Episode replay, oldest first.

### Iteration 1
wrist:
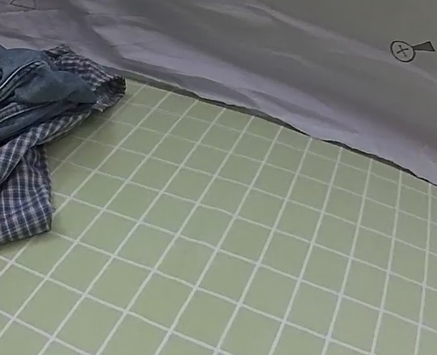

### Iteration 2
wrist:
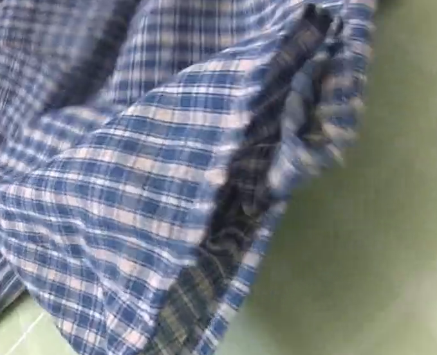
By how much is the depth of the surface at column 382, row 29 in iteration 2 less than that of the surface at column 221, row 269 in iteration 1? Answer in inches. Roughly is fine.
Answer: 6
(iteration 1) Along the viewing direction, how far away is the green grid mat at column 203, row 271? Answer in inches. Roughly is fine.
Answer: 14
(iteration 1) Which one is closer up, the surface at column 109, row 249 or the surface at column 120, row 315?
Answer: surface at column 120, row 315
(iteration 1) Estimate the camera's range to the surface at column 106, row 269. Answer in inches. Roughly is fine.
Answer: 14
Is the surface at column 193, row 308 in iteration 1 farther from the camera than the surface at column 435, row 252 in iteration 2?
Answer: Yes.
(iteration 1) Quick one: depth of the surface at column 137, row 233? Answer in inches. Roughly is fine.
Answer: 15
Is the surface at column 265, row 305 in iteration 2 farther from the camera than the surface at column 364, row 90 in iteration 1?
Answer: No.
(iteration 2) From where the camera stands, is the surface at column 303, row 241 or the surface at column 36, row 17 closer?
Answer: surface at column 303, row 241
